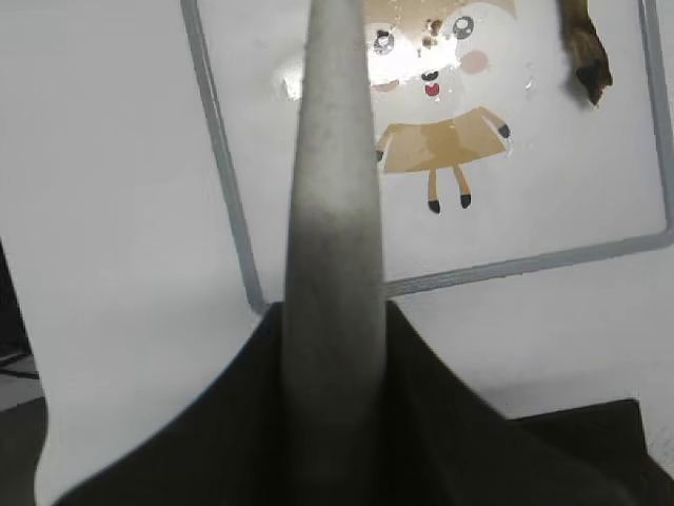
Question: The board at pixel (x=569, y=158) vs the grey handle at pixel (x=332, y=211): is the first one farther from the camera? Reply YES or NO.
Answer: YES.

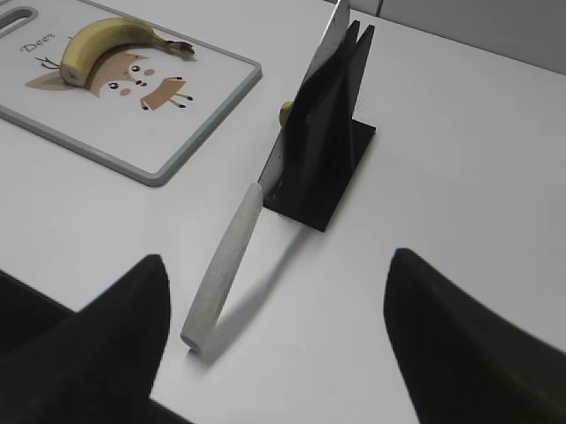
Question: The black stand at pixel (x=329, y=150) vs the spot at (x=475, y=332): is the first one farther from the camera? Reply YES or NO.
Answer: YES.

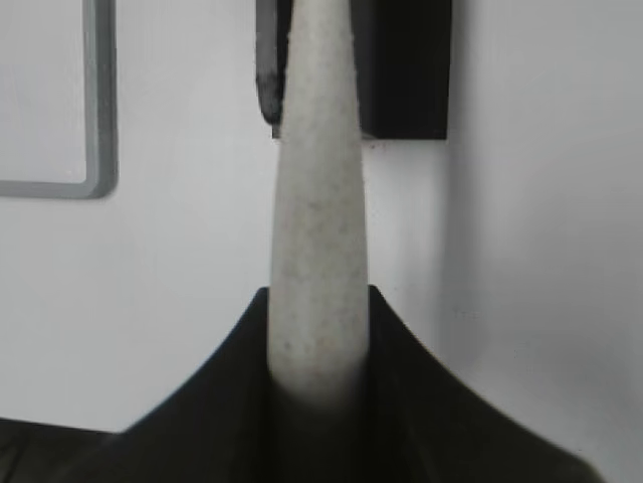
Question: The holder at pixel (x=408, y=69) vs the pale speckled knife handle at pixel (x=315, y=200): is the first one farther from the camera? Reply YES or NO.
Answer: YES.

